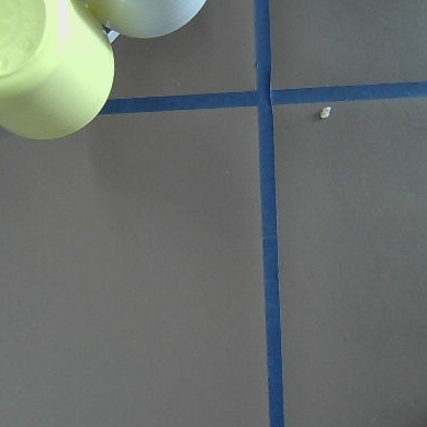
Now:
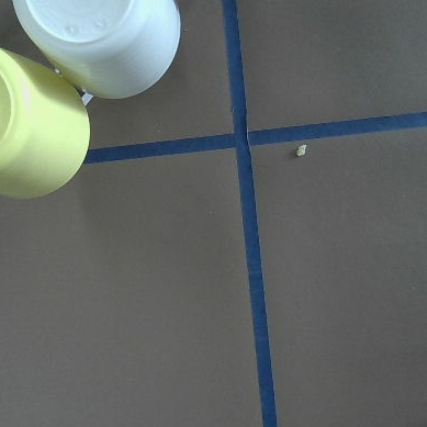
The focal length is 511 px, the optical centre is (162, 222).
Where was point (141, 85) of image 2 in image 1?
[173, 22]
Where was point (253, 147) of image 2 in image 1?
[275, 106]
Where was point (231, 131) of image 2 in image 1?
[253, 88]
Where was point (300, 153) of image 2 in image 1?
[324, 115]
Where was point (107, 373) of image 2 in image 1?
[110, 335]
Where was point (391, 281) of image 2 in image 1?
[408, 252]
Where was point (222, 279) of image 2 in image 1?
[235, 242]
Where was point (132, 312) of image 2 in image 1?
[140, 272]
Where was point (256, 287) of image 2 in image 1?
[270, 252]
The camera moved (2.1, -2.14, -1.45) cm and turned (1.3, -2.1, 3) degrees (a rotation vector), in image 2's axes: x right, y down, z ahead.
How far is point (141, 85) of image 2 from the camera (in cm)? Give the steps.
In image 1: (173, 22)
Lens distortion: small
With the camera's turn undone = (173, 22) rotated by (-1.3, 2.1, -3) degrees = (181, 34)
Disparity in y = 34 − 85 = -51 px
Pixels from centre = 34 − 222 = -188 px
Depth = (focal length × move down − pixels from centre × move ahead) / disparity = (511 × (-2.14) − (-188) × (-1.45)) / (-51) = (-1093.54 − 272.6) / (-51) = -1366.14 / (-51) = 26.8 cm
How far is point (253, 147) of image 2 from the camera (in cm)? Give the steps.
In image 1: (275, 106)
Lens distortion: small
With the camera's turn undone = (275, 106) rotated by (-1.3, 2.1, -3) degrees = (288, 111)
Disparity in y = 111 − 147 = -36 px
Pixels from centre = 111 − 222 = -111 px
Depth = (focal length × move down − pixels from centre × move ahead) / disparity = (511 × (-2.14) − (-111) × (-1.45)) / (-36) = (-1093.54 − 160.95) / (-36) = -1254.49 / (-36) = 34.8 cm
